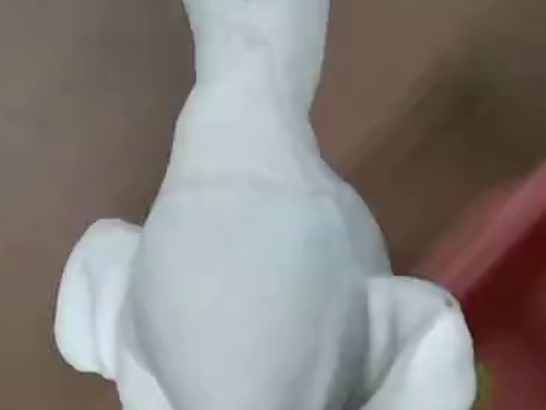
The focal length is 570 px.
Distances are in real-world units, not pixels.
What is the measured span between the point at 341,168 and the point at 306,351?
26.1 cm

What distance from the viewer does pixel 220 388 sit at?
116 millimetres

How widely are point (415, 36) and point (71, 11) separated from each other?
222 millimetres

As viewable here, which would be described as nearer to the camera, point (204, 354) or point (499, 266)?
point (204, 354)

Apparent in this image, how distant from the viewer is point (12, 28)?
1.246ft

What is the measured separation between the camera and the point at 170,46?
376mm

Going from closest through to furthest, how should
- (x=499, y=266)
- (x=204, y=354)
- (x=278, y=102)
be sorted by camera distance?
(x=204, y=354) < (x=278, y=102) < (x=499, y=266)

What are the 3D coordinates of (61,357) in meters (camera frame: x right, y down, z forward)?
(-0.143, 0.103, 0.383)

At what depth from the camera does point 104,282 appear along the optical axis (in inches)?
6.05

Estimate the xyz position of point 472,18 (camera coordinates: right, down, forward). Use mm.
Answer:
(128, -119, 367)

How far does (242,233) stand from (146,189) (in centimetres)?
26.1

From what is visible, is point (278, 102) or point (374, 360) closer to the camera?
point (374, 360)

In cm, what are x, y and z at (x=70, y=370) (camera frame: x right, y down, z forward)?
(-13.7, 11.3, 38.3)

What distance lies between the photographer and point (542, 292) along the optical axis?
1.209ft

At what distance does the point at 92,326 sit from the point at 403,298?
0.270 feet

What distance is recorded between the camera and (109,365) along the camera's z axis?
14.9 cm

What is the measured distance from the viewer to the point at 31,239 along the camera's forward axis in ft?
1.25

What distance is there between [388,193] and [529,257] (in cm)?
10.1

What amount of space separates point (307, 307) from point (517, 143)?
0.29 meters

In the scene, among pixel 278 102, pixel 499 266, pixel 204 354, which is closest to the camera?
pixel 204 354

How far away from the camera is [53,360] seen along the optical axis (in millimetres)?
383

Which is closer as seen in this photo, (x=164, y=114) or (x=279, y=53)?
(x=279, y=53)

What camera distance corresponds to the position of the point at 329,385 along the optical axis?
4.78 inches
